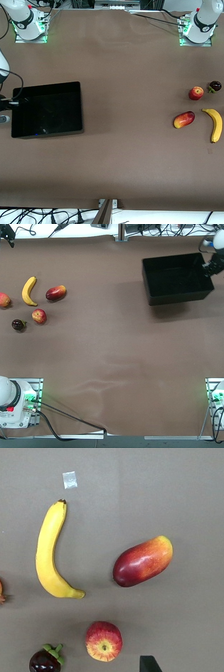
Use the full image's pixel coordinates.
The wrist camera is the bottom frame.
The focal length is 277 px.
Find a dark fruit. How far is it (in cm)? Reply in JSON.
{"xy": [44, 663], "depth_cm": 51.5}
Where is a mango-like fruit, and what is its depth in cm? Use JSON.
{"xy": [141, 561], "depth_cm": 47.7}
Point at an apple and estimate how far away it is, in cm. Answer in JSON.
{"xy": [104, 640], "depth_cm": 49.9}
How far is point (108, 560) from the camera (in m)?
0.535
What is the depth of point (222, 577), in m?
0.532
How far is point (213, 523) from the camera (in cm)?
51.9
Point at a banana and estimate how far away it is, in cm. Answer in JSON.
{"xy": [52, 552], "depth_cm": 50.9}
